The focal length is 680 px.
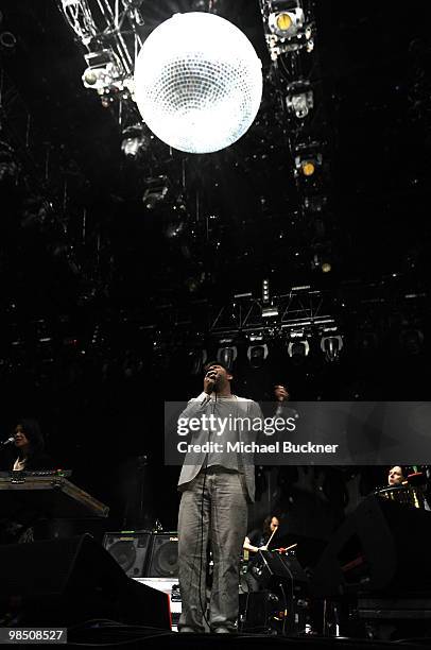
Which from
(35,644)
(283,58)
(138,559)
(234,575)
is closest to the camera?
(35,644)

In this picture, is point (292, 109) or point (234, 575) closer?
point (234, 575)

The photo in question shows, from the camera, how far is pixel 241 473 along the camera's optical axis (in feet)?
11.5

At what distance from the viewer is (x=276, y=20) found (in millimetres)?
4598

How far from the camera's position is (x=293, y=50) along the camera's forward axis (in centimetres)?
488

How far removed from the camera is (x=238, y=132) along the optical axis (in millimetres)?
3865

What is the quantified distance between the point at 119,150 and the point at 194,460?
12.2 feet

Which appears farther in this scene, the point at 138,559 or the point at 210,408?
the point at 138,559

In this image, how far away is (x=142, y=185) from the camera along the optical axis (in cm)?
676

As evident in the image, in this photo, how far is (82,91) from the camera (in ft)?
18.5

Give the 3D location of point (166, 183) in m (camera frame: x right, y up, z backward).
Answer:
(-0.46, 1.32, -6.32)

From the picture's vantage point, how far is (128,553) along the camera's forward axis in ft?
19.9

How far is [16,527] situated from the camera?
4188mm

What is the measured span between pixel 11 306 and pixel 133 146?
10.5ft

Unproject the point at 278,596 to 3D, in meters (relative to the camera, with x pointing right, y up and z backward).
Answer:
(0.52, -2.24, -5.59)

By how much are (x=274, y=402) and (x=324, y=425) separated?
672 mm

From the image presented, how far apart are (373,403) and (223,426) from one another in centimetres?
512

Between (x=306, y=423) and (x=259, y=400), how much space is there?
74 centimetres

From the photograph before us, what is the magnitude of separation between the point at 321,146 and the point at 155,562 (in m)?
3.90

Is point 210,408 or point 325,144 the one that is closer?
point 210,408

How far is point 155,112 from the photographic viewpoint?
3695mm

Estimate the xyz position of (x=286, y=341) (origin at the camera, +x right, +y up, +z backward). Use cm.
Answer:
(83, -19, -800)

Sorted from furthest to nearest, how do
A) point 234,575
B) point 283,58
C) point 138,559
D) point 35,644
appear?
1. point 138,559
2. point 283,58
3. point 234,575
4. point 35,644
